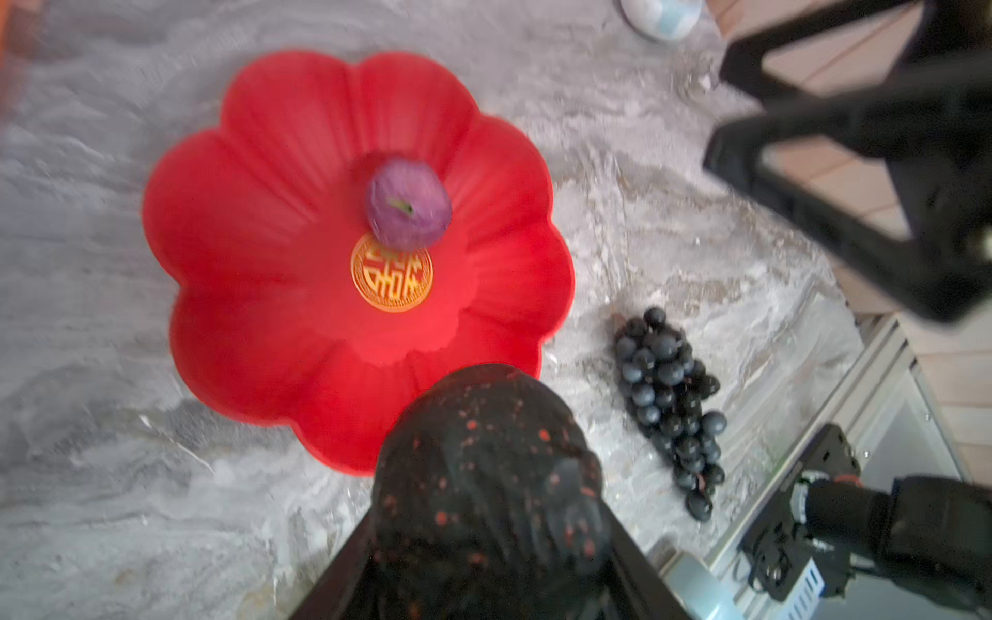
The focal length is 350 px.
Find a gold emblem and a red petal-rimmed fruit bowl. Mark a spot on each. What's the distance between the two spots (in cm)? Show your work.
Gold emblem: pixel (394, 276), depth ≈ 26.1 cm
Red petal-rimmed fruit bowl: pixel (322, 324), depth ≈ 24.1 cm
Difference in the image plane ≈ 5.5 cm
Depth difference = 26.1 - 24.1 = 2.0 cm
Distance = √(difference in the image plane² + depth difference²) = √(5.5² + 2.0²) = 5.9 cm
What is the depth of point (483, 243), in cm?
27.7
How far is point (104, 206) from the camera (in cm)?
21.1
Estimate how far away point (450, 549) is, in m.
0.060
